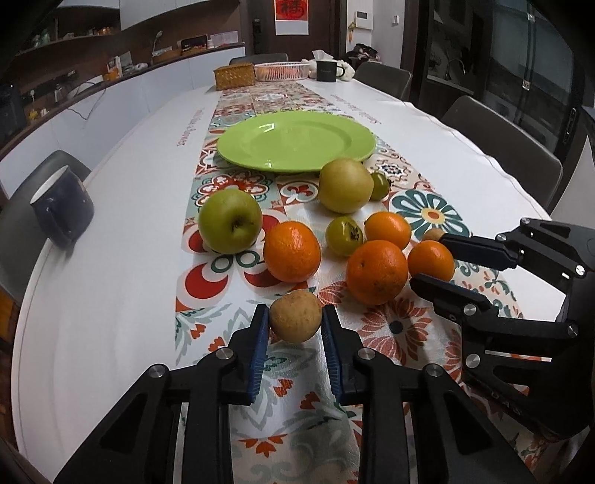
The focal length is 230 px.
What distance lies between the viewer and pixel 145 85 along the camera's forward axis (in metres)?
1.188

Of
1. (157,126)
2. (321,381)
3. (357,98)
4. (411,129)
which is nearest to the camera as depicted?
(321,381)

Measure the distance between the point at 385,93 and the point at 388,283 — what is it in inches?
32.62

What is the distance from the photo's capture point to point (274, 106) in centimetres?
45.2

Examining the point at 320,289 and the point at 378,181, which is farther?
the point at 378,181

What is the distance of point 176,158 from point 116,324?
0.270 metres

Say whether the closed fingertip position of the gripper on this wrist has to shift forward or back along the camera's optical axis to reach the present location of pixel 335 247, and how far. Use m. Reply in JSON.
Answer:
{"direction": "forward", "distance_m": 0.031}

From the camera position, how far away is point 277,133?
318 millimetres

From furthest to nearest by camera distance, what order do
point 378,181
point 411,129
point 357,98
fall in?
point 357,98
point 411,129
point 378,181

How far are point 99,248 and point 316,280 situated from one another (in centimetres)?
23.8

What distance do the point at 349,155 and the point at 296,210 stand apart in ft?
0.359

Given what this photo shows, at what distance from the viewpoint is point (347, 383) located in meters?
0.065

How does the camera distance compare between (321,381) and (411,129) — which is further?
(411,129)

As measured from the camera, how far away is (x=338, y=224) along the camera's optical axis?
160 mm

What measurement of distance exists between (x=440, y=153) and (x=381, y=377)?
0.397 metres

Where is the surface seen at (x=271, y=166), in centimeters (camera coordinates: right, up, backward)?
(-2.4, 9.0, -22.6)

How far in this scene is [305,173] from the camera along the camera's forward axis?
252mm

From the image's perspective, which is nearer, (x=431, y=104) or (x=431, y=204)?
(x=431, y=204)

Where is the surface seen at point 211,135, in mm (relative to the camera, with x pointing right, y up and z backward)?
(-148, 210, -351)

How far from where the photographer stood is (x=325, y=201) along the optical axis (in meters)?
0.190

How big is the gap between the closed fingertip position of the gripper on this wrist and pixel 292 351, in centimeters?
2.5

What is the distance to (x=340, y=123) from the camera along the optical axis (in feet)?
1.053

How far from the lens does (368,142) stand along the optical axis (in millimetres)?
271

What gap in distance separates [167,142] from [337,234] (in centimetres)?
39.8

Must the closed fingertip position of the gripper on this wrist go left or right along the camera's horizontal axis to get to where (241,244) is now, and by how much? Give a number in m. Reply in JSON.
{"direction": "left", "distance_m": 0.038}

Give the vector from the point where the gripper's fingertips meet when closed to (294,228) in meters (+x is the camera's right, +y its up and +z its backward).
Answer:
(0.000, 0.050, -0.015)

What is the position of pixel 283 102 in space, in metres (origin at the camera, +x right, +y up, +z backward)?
(-0.027, 0.367, -0.474)
